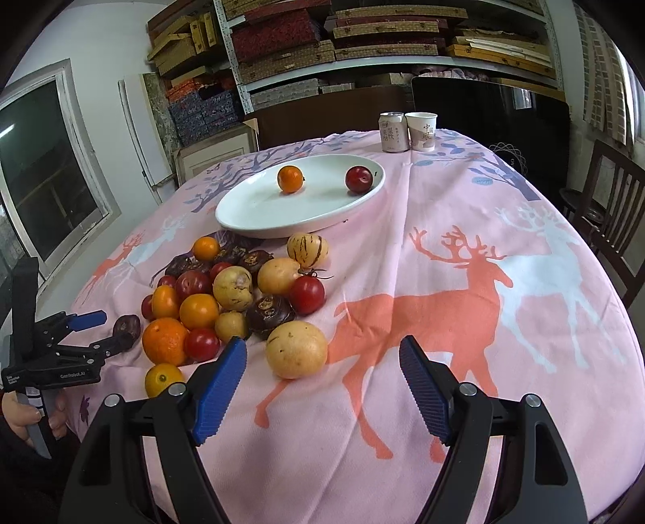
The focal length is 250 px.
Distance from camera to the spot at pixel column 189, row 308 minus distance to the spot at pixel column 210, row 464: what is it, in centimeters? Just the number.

8.7

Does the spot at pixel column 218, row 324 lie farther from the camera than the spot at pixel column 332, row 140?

No

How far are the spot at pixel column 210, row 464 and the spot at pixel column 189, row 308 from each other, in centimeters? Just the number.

13.3

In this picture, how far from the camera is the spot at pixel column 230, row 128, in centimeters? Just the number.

123.1

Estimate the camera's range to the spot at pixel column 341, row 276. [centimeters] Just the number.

23.1

